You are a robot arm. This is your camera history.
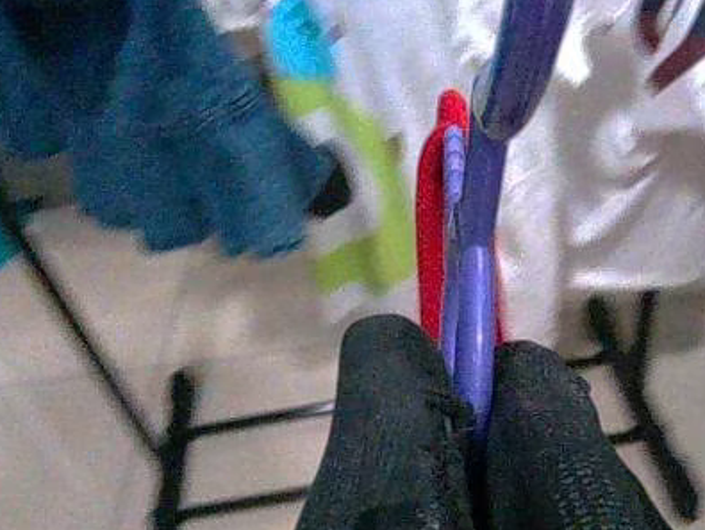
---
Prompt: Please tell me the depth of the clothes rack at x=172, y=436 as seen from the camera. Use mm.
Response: about 1003 mm

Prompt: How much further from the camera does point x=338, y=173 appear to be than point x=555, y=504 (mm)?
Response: about 644 mm

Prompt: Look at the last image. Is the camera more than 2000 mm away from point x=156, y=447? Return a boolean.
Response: false

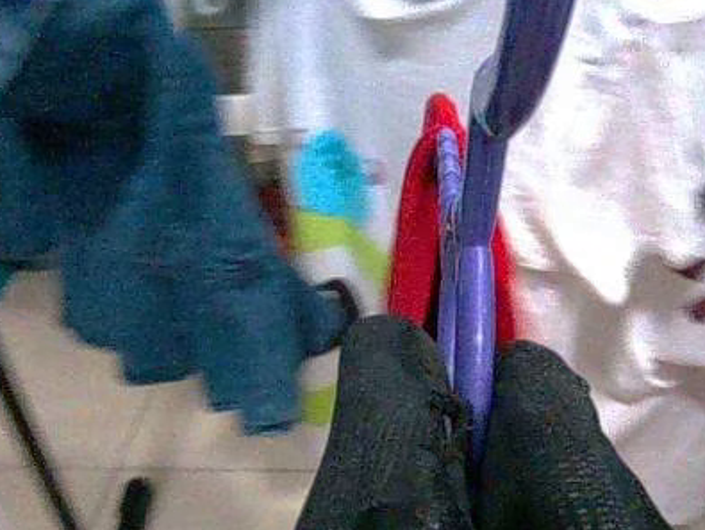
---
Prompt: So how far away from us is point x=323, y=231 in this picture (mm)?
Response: about 636 mm

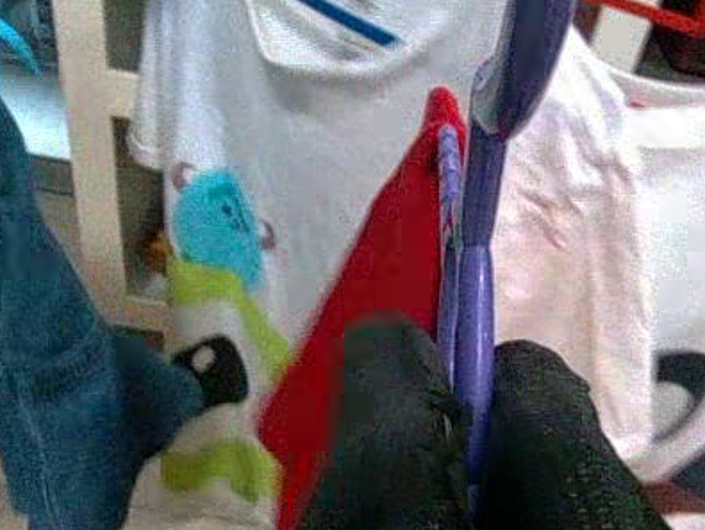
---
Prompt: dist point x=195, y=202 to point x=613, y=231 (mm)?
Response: about 302 mm

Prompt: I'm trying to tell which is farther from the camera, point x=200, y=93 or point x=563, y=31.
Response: point x=200, y=93

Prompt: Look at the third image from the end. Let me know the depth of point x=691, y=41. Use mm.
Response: about 513 mm

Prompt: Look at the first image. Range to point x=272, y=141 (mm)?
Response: about 534 mm

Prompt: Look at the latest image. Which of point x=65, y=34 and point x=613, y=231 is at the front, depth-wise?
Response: point x=613, y=231

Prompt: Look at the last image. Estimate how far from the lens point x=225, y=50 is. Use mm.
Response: about 439 mm

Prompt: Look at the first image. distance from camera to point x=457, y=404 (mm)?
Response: about 74 mm

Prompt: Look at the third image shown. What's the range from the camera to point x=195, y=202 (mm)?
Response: about 502 mm

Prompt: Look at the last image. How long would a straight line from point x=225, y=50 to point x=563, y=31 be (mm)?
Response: about 399 mm

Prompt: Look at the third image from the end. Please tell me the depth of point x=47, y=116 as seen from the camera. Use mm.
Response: about 710 mm

